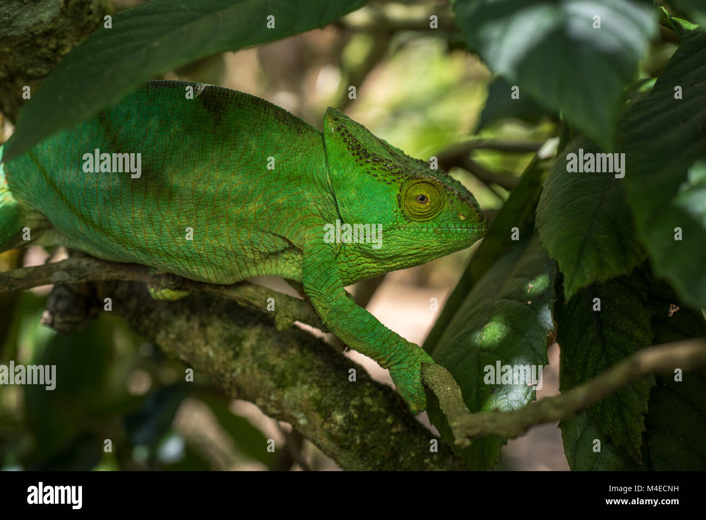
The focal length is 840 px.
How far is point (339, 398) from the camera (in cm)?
32.9
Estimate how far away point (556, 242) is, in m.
0.26
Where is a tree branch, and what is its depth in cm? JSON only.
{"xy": [285, 378], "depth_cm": 33.8}
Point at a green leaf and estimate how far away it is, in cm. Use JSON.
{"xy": [496, 340], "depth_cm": 30.0}
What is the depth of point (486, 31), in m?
0.21
